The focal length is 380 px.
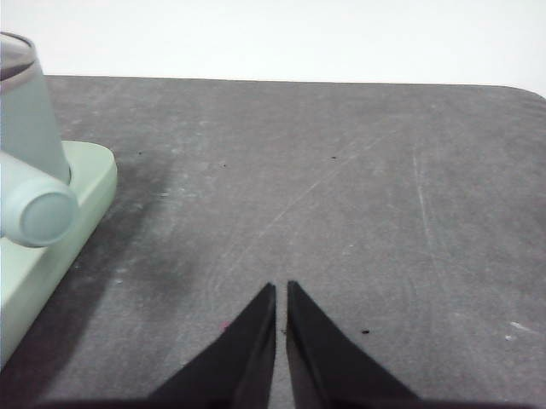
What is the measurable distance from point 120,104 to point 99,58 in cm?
16.4

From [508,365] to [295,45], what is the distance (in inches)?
22.46

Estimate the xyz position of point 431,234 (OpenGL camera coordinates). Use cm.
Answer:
(13.0, -2.7, -33.2)

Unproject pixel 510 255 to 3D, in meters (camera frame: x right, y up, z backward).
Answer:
(0.187, -0.042, -0.313)

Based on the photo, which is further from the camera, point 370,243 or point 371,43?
point 371,43

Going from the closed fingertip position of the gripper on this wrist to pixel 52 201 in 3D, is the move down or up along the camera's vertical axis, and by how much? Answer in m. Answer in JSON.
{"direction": "up", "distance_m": 0.030}

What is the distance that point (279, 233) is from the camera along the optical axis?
329 mm

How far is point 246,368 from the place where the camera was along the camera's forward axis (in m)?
0.07

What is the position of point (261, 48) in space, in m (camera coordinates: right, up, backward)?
(-0.031, 0.264, -0.659)

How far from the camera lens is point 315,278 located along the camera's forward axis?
28.7cm

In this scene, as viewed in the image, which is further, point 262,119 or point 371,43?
point 371,43

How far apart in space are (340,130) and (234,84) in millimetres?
245

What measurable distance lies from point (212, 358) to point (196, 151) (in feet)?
1.30

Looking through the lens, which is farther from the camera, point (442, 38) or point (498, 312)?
point (442, 38)

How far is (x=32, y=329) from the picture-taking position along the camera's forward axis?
243mm

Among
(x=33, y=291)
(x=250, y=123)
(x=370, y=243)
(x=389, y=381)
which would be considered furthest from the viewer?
(x=250, y=123)

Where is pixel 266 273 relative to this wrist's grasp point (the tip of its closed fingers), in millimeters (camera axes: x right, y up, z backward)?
(-11, -24, -166)

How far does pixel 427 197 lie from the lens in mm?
382

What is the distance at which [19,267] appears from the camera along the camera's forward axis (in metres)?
0.21

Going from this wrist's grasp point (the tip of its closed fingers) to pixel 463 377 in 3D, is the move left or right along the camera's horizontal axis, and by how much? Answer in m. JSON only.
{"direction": "right", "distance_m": 0.105}

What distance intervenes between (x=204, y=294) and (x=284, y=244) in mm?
80

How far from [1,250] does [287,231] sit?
7.88 inches

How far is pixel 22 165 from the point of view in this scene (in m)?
0.17

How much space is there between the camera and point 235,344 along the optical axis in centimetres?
8.3

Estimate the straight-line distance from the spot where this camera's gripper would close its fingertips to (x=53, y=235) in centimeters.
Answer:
10.9

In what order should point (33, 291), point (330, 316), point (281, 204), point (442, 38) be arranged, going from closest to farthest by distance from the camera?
1. point (33, 291)
2. point (330, 316)
3. point (281, 204)
4. point (442, 38)

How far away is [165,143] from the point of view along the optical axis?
0.47 meters
